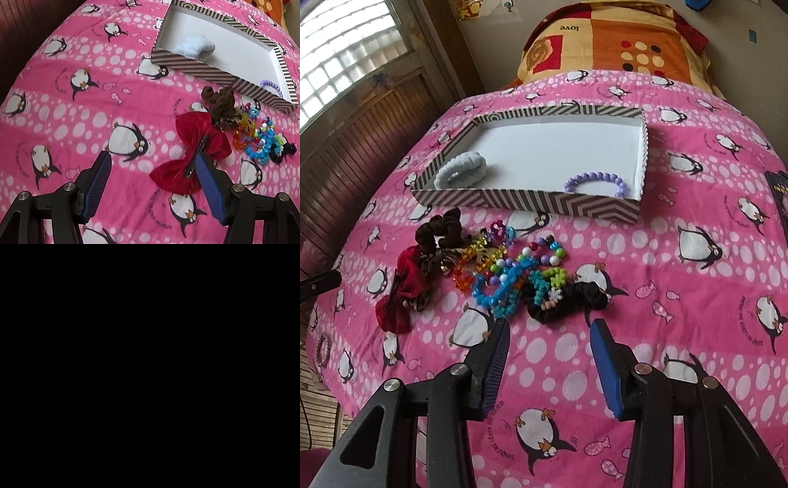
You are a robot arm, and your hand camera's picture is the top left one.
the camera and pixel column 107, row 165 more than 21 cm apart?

nope

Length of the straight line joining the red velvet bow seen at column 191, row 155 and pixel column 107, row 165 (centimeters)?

11.3 cm

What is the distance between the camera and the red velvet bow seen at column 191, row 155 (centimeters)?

18.9 cm

